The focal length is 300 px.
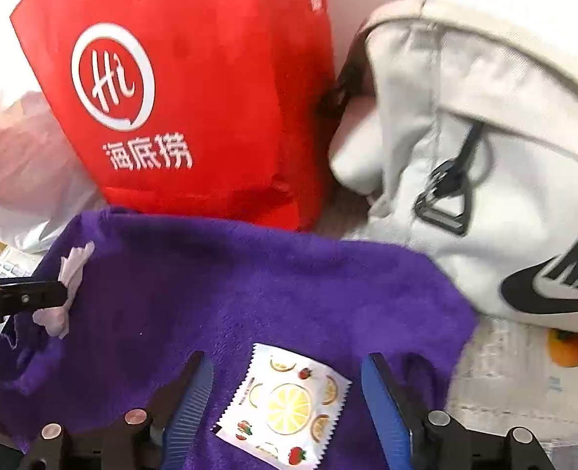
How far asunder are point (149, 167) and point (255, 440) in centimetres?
20.2

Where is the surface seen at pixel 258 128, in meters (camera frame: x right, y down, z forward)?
(-0.017, -0.061, 0.165)

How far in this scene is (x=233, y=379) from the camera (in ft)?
0.538

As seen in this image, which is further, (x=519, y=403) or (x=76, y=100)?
(x=76, y=100)

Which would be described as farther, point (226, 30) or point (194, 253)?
point (194, 253)

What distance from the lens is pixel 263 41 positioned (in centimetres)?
12.9

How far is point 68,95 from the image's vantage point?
0.180 meters

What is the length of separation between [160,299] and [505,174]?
241mm

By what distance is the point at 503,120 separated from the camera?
0.363 ft

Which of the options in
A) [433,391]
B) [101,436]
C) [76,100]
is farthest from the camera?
[76,100]

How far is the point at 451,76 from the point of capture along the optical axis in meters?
0.119

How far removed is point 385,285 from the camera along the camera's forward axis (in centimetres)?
16.8

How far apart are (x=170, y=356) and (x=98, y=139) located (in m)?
0.185

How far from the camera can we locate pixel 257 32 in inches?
4.92

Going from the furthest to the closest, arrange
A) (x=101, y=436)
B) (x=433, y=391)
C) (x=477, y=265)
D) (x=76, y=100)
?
(x=76, y=100) > (x=477, y=265) > (x=433, y=391) > (x=101, y=436)

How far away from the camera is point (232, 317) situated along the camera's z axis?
0.194m

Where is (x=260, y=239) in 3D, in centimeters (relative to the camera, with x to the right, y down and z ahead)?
(-1.9, 0.3, 20.2)

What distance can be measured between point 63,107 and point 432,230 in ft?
0.974

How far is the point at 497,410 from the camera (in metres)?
0.128

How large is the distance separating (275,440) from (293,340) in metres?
0.062

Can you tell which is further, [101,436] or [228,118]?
[228,118]

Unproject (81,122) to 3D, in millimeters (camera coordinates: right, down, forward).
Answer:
(-173, -103, 201)

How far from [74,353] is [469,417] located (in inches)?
11.43
